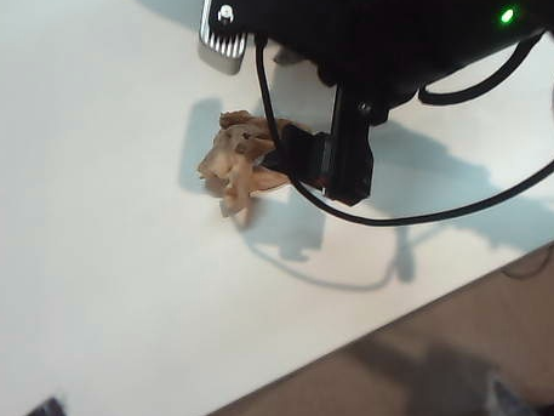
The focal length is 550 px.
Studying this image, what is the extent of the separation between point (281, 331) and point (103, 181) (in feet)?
0.640

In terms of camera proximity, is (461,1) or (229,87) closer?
(461,1)

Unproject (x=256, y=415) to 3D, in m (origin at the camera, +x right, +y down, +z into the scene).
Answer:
(-0.038, 0.401, 1.090)

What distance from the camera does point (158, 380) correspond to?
416 millimetres

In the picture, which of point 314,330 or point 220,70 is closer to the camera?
point 314,330

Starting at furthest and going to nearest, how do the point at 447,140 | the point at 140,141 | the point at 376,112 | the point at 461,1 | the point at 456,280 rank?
the point at 140,141
the point at 447,140
the point at 456,280
the point at 376,112
the point at 461,1

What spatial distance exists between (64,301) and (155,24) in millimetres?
254

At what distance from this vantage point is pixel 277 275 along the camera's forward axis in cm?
42.6

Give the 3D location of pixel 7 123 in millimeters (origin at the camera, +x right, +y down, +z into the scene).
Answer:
(-232, -74, 502)

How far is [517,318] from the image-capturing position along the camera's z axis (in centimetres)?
105.2

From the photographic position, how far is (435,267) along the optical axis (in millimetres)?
410

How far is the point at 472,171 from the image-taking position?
16.88 inches

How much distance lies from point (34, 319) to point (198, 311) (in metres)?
0.126

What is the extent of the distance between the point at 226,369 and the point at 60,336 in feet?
0.427

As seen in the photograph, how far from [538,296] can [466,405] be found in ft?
0.840

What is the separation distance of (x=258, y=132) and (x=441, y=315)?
2.546ft

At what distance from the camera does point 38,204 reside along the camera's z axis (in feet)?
1.555

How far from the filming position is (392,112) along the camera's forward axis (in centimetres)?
45.4

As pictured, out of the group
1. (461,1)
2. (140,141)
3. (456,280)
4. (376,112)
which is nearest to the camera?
(461,1)

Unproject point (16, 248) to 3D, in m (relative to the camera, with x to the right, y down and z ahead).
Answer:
(-0.207, 0.032, 0.465)

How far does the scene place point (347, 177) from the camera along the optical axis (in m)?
0.297

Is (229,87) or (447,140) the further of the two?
(229,87)

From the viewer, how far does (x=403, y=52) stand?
273mm
